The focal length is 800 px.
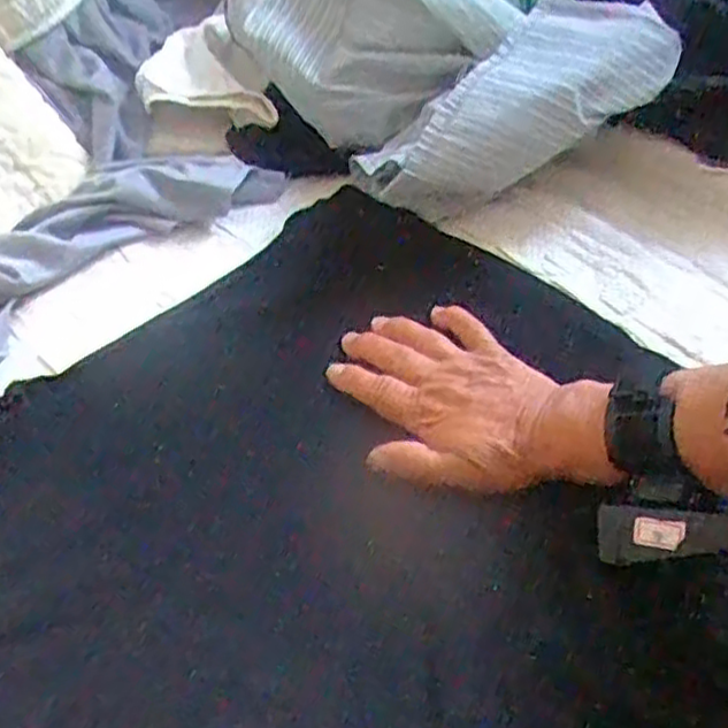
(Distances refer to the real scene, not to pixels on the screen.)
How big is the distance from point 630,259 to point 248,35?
0.34 m

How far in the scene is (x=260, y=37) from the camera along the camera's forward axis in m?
0.61

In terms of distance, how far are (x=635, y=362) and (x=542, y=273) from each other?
0.286 feet

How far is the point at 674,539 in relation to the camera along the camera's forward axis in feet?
1.22

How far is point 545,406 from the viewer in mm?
442

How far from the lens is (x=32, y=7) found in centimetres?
64.3

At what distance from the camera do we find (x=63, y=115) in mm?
648

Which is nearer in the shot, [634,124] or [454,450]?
[454,450]

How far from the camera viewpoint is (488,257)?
1.807 feet

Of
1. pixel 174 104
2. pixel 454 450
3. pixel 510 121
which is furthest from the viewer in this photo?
pixel 174 104

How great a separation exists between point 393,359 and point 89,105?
0.35 metres

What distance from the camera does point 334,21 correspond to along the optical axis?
61.2 cm

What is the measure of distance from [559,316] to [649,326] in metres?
0.06

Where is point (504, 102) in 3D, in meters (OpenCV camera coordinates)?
(0.090, -0.167, 0.505)

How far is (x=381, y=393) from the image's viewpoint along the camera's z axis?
0.48 meters

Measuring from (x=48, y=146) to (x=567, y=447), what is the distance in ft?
1.50

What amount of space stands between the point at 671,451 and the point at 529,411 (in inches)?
3.53

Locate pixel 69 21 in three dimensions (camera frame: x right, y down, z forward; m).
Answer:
(-0.243, -0.284, 0.666)

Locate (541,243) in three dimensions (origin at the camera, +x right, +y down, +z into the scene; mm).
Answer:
(122, -83, 545)

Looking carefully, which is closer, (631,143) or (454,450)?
(454,450)

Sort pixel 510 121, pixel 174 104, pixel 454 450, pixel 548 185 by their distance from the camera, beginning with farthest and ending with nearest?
pixel 174 104 → pixel 548 185 → pixel 510 121 → pixel 454 450

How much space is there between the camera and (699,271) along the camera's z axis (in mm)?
511

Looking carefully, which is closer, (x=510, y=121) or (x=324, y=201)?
(x=510, y=121)
